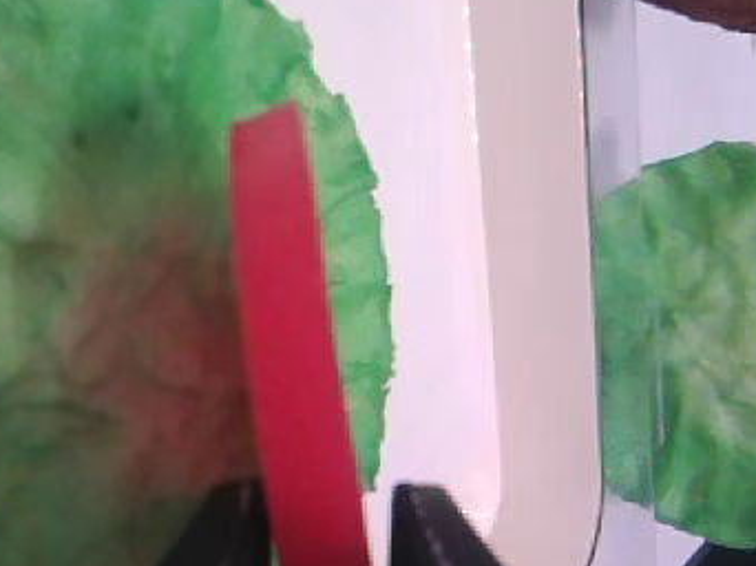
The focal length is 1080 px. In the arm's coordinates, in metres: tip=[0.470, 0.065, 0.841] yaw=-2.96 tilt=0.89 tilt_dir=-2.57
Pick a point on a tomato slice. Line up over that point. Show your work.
Tomato slice: pixel (301, 460)
Spot straight below the gripper: (84, 465)
Error right in the picture ≈ -0.015 m, ignoring height (the point only appears right of the landing spot because of the viewpoint)
Error up in the picture ≈ 0.011 m
Picture right, in the arm's axes = (cos(yaw), sin(yaw)) = (cos(-2.96), sin(-2.96)) = (-0.984, -0.181)
Picture up, in the arm's axes = (-sin(yaw), cos(yaw)) = (0.181, -0.984)
Move = error right × picture right + error up × picture up = -0.015 × (-0.984, -0.181) + 0.011 × (0.181, -0.984) = (0.017, -0.008) m
New position = tip + move = (0.470, 0.065) + (0.017, -0.008) = (0.487, 0.057) m
Length of the move = √(0.017² + (-0.008)²) = 0.019 m
Already lined up (within 0.02 m)? 0.019 < 0.02, so yes
